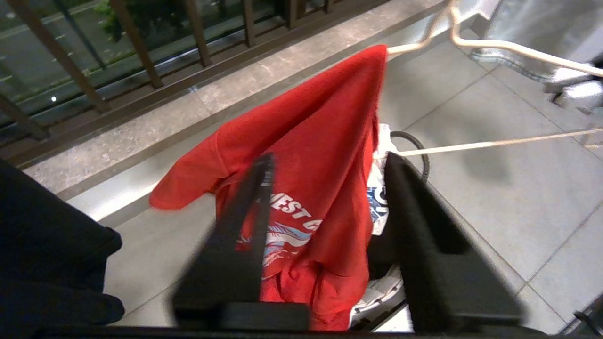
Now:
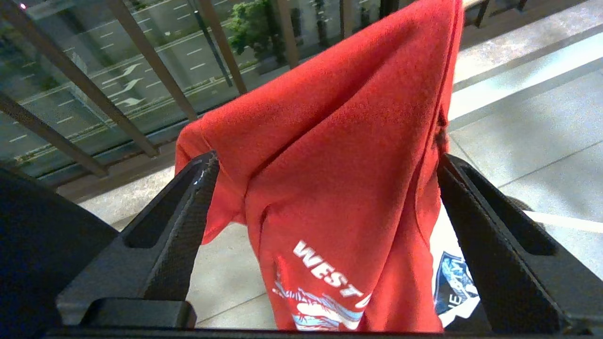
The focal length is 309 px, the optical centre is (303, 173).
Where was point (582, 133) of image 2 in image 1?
[444, 89]
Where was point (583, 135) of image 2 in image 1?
[445, 91]
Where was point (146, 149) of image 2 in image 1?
[33, 131]
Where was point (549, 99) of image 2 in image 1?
[419, 63]
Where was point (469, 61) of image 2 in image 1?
[356, 28]
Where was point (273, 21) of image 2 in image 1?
out of view
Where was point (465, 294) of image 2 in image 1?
[376, 215]
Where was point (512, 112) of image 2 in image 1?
[393, 75]
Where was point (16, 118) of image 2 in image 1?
out of view
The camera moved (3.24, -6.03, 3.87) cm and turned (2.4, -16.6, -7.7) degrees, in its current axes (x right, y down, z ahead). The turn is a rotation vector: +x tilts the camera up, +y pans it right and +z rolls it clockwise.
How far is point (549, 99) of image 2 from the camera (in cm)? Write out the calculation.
Same point in image 1: (419, 63)
Lens distortion: small
Corrected for the turn = (419, 63) rotated by (-2.4, 16.6, 7.7) degrees = (551, 85)
Shift in y = 85 - 99 = -14 px
Pixels from centre = 85 - 173 = -88 px
Depth = (focal length · move down - pixels from centre · move ahead) / shift = (309 · (-6.03) - (-88) · 3.87) / (-14) = (-1863.27 - (-340.56)) / (-14) = -1522.71 / (-14) = 108.8 cm
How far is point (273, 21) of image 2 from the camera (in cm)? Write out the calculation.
Same point in image 1: out of view, so can't triangulate
Depth ≈ 63.6 cm
